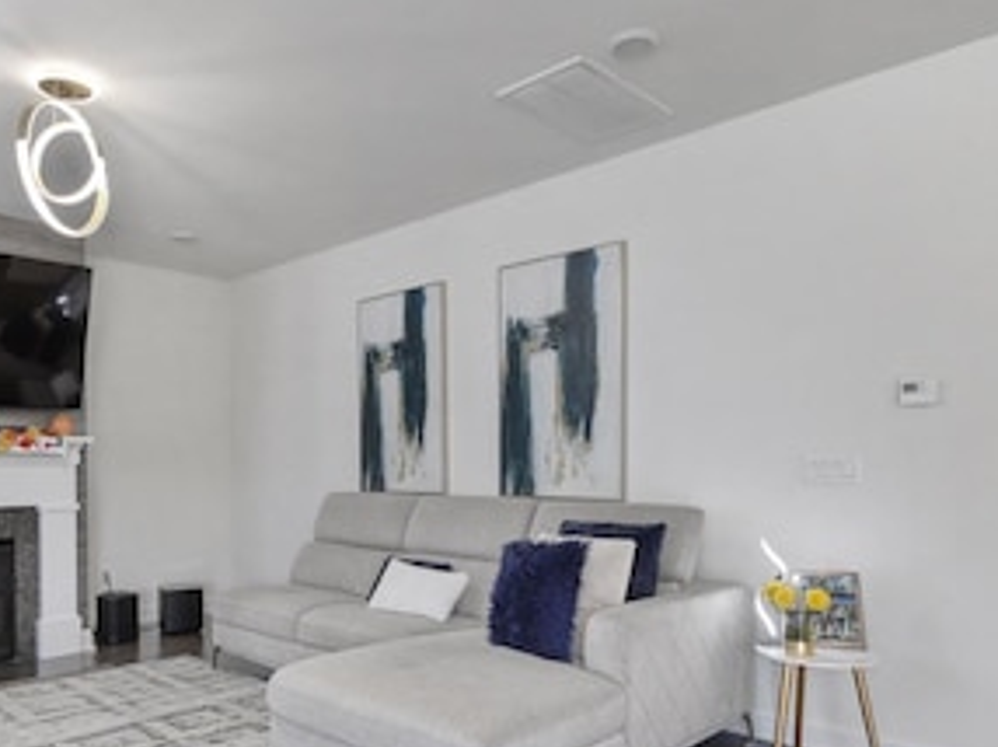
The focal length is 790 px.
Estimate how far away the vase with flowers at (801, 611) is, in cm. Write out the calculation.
Endpoints: (797, 577), (797, 655)
Actual span ≈ 27.6 cm
Span in pixels = 655 - 577 = 78 px
Depth = focal length * actual span / span in pixels = 790 * 27.6 / 78 = 279.5 cm
